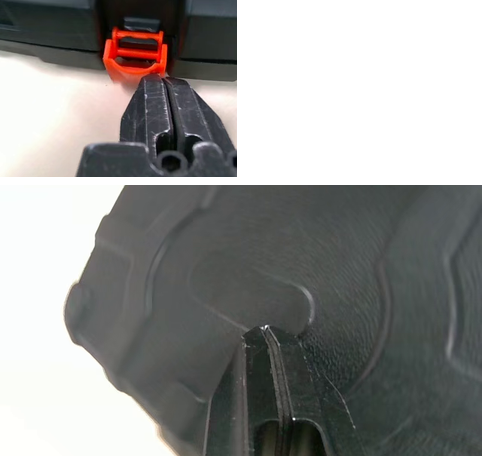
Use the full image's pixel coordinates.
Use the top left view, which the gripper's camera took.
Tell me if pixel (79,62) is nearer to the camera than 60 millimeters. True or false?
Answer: false
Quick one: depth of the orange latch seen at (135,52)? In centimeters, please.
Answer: About 10.1 centimeters.
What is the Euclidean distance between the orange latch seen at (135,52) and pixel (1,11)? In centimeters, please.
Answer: Estimated: 5.9 centimeters.
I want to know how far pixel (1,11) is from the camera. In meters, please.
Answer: Estimated at 0.103 meters.
